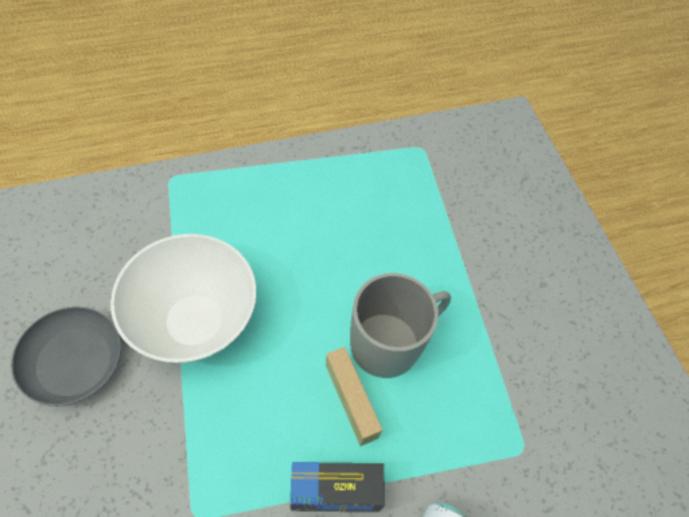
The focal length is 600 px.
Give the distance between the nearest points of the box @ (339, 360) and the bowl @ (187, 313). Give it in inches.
4 in.
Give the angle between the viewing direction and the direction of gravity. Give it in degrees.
30°.
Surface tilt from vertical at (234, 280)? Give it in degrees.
32°.
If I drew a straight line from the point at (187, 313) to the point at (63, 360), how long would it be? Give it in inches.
6 in.
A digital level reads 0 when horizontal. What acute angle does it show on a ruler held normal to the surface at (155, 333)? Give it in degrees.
38°.
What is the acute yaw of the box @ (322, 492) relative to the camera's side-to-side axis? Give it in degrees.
0°.
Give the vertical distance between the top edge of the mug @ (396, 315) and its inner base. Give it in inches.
4 in.
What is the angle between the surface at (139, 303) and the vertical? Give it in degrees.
34°.
